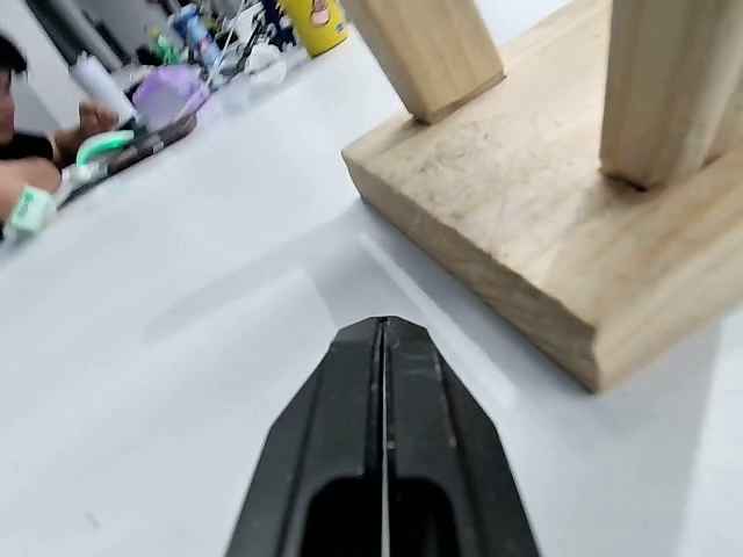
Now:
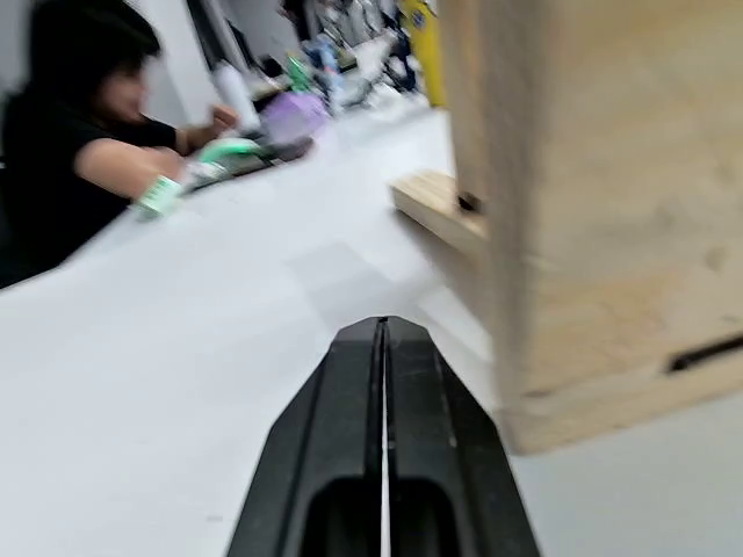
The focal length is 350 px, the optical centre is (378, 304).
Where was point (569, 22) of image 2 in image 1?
out of view
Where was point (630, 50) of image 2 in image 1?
out of view
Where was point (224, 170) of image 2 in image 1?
[101, 167]
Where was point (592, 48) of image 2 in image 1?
out of view
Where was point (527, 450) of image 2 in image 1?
hidden
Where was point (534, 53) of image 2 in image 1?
out of view
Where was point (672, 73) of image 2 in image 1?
out of view
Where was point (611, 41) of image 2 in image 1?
out of view
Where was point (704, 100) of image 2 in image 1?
out of view
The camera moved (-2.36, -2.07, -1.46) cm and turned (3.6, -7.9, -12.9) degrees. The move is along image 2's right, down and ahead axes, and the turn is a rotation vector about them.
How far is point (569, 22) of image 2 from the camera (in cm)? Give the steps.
In image 1: out of view, so can't triangulate
Depth by eye ≈ 5.6 cm
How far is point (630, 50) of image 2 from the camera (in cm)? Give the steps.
In image 1: out of view, so can't triangulate
Depth by eye ≈ 5.9 cm
